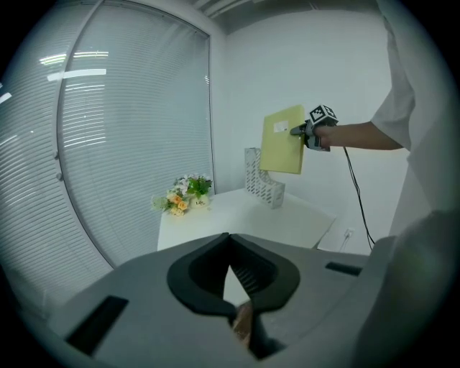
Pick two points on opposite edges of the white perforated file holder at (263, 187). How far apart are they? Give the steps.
Actual span: about 37.7 cm
Opposite edges: (244, 156), (279, 207)
Apparent span = sqrt((279 - 244)^2 + (207 - 156)^2) = 62 px
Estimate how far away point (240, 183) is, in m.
1.23
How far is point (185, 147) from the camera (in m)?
0.80
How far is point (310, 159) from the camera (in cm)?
77.2
